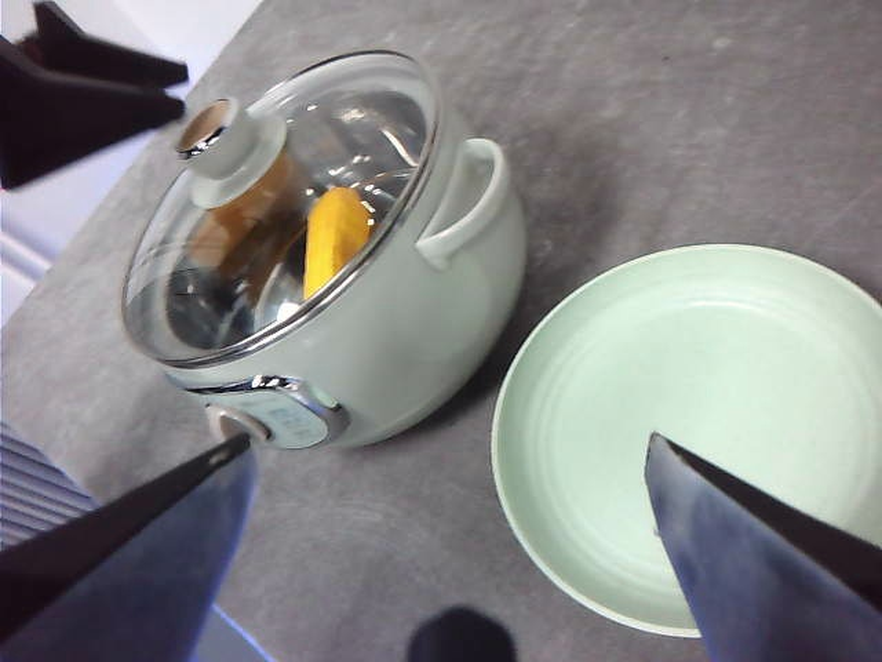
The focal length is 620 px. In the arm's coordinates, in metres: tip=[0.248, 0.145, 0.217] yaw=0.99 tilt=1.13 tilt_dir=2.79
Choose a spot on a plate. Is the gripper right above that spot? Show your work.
Plate: at (736, 350)
Going straight down, the gripper lands: below the image
Offset right in the image: about 0.076 m
Offset up in the image: about 0.138 m
Image right, in the arm's axes = (cos(yaw), sin(yaw)) = (cos(0.99), sin(0.99)) = (0.549, 0.836)
Image up, in the arm's axes = (-sin(yaw), cos(yaw)) = (-0.836, 0.549)
Move = offset right * image right + offset up * image up = 0.076 * (0.549, 0.836) + 0.138 * (-0.836, 0.549) = (-0.074, 0.139) m
Goal = tip + move = (0.248, 0.145) + (-0.074, 0.139) = (0.174, 0.284) m
Distance to move = sqrt((-0.074)^2 + 0.139^2) = 0.157 m
Lined up (within 0.02 m)? 0.157 >= 0.02, so no
